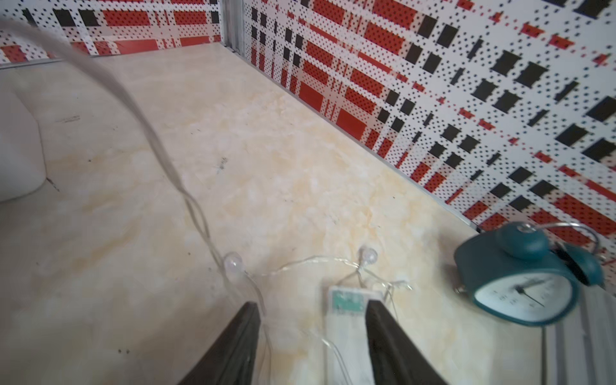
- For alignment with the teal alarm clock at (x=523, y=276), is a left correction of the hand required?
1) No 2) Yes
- 1
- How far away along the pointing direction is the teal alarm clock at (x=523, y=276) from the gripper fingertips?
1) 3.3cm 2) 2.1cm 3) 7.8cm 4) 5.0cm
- 3
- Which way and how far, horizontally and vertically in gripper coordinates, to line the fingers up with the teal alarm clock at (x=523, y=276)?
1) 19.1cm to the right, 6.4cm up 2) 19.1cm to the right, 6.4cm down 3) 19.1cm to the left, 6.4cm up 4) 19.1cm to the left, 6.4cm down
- 2
